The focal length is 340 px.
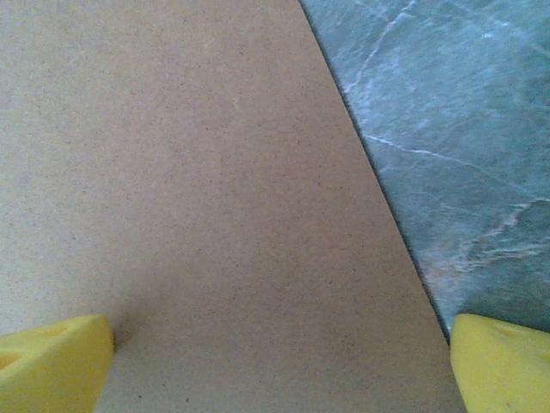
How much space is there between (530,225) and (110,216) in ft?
0.388

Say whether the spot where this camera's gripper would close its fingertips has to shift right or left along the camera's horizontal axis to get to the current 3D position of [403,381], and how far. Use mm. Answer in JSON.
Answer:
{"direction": "right", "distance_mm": 36}

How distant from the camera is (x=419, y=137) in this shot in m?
0.084

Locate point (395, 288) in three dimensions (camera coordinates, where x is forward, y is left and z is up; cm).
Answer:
(9.6, -3.4, -2.4)

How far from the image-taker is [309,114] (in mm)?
98

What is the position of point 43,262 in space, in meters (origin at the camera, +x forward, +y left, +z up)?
(0.115, 0.081, -0.020)

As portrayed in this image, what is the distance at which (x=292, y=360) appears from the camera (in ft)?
0.344

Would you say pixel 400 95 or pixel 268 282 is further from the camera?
pixel 268 282

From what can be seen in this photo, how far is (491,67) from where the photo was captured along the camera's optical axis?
0.231ft

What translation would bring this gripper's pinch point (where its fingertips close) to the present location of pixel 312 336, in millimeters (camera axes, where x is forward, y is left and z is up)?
(10, -10, -6)

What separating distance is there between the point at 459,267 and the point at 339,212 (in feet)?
0.113

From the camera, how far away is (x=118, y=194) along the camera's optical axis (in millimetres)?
111

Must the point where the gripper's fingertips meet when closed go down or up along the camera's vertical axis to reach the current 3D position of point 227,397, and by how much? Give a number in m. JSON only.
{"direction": "down", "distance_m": 0.028}

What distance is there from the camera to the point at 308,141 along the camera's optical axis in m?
0.099

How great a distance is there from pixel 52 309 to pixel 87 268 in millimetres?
19

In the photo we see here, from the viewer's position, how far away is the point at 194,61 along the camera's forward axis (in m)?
0.104

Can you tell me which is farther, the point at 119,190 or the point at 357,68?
the point at 119,190

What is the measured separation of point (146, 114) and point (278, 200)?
0.052 metres

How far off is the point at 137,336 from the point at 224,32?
10.2 centimetres

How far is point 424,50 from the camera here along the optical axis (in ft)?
0.254

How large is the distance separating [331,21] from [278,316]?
8.6 centimetres

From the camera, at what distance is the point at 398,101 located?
85 mm

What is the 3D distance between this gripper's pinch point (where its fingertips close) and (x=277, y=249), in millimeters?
23

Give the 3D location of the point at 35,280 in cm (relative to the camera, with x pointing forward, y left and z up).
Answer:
(11.5, 8.4, -2.7)
